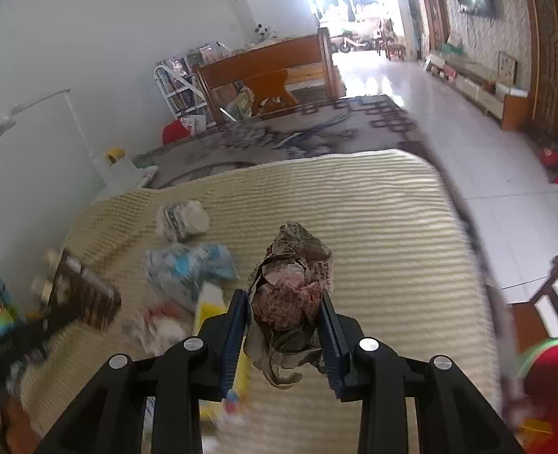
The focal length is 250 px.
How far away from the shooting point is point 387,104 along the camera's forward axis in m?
0.53

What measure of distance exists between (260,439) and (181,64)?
145.1cm

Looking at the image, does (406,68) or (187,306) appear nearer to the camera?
(187,306)

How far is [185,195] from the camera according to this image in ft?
1.55

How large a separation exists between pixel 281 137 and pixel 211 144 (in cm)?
20.9

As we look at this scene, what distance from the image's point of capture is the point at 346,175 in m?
0.38

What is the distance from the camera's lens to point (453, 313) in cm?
19.2

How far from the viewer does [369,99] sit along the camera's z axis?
0.56 metres

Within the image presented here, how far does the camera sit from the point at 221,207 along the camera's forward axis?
0.41 m

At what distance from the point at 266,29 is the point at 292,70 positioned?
124.19 inches

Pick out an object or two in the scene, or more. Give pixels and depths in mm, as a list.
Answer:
- patterned paper cup (181, 217): 355 mm
- crumpled newspaper wad (291, 282): 115 mm
- crumpled blue-white wrapper (184, 267): 270 mm
- patterned rug (320, 132): 505 mm
- wooden bench (271, 74): 639 mm
- cloth (382, 226): 290 mm

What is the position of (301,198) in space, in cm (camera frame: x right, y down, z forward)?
(3.4, -4.2, 36.7)

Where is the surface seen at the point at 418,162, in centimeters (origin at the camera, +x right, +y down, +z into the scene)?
(22.2, -10.5, 34.9)

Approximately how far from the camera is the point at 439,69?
2.41 m

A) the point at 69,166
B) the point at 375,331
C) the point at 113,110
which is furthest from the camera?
the point at 113,110

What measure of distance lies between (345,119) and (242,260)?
39.9 centimetres

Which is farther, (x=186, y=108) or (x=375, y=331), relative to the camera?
(x=186, y=108)

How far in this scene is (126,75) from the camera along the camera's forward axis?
2.568 feet
